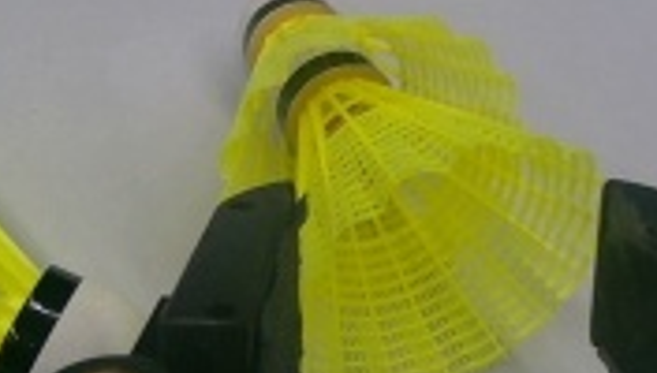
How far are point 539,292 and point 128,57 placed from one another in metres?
0.123

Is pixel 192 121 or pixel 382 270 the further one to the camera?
pixel 192 121

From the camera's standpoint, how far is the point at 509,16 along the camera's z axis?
0.840 ft

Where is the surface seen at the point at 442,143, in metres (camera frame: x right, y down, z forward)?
(0.021, -0.008, 0.149)

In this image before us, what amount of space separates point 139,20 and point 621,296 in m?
0.173

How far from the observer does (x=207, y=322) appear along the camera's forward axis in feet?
0.239

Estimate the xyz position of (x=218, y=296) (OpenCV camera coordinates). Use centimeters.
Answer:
(-1.0, 1.0, 7.6)

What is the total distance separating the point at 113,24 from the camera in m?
0.226

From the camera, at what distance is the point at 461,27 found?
0.248 m

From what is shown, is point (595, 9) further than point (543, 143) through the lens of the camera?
Yes

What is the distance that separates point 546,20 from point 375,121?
0.129 metres

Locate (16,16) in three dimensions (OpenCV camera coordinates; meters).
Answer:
(-0.083, -0.045, 0.222)

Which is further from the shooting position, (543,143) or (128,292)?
(128,292)

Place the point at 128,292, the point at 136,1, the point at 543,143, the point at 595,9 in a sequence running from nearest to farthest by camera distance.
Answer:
the point at 543,143 → the point at 128,292 → the point at 136,1 → the point at 595,9

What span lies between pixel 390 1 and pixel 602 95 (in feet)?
0.232

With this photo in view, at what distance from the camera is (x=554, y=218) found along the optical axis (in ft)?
0.528

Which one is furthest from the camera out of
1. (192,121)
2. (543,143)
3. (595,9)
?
(595,9)

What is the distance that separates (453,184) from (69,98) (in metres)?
0.098

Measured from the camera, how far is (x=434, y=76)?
0.162 meters

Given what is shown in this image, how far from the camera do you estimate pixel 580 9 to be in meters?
0.264

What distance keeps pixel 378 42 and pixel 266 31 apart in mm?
40

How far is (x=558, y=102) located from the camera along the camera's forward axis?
0.233 metres

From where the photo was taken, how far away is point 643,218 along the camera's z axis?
0.087 metres
